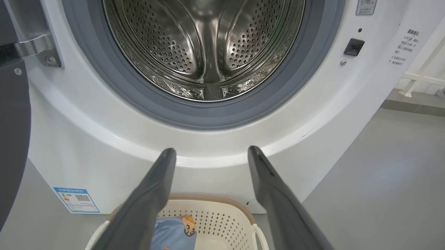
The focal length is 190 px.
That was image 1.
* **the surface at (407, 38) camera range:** 0.240m
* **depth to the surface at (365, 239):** 0.526m
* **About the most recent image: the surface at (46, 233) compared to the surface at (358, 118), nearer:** the surface at (358, 118)
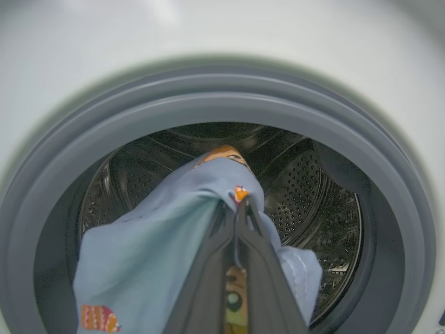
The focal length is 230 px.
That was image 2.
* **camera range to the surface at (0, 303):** 0.160m
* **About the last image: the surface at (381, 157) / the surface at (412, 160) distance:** 0.027m
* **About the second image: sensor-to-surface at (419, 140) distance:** 0.133m
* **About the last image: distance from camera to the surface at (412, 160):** 0.137m
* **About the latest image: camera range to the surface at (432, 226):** 0.147m
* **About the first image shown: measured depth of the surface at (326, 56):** 0.266m
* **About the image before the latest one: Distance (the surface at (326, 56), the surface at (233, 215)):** 0.356m
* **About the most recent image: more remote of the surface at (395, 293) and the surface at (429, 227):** the surface at (395, 293)
